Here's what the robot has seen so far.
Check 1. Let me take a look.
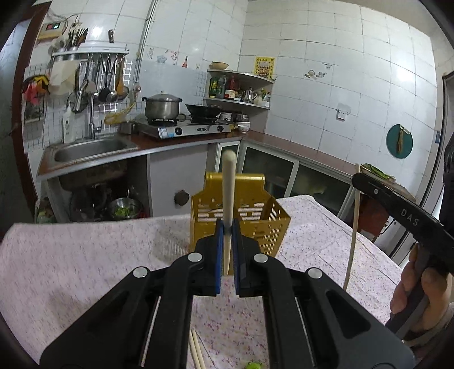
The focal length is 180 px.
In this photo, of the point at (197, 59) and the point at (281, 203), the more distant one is the point at (197, 59).
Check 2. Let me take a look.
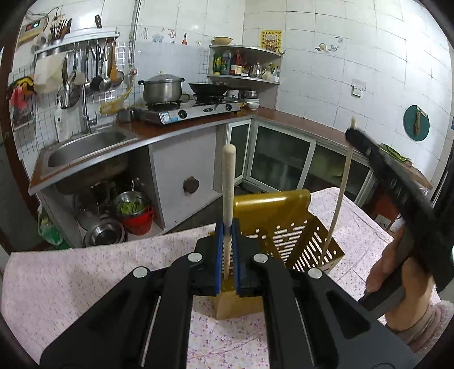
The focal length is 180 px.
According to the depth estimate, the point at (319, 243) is 8 in from the camera.
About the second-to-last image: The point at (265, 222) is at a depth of 10 in.
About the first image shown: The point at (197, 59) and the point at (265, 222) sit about 72 in from each other.
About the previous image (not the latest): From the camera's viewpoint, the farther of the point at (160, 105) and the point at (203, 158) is the point at (203, 158).
